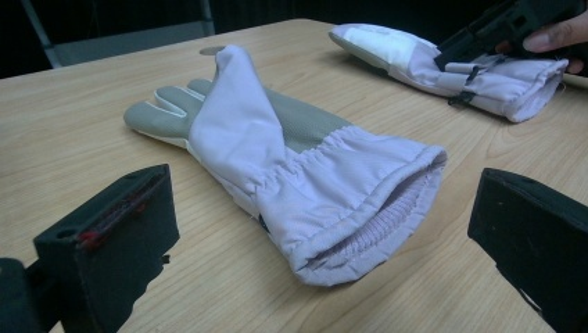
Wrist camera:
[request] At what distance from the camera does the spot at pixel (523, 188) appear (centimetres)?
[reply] 7.4 centimetres
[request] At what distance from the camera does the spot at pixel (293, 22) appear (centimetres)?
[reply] 60.2 centimetres
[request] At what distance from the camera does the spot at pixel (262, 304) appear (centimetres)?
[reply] 13.5 centimetres
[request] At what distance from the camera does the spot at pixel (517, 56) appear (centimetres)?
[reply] 28.7 centimetres
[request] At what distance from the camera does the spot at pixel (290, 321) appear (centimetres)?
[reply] 12.9 centimetres
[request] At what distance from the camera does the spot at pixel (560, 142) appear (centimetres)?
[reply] 23.2 centimetres
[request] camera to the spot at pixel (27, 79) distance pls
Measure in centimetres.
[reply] 37.2 centimetres
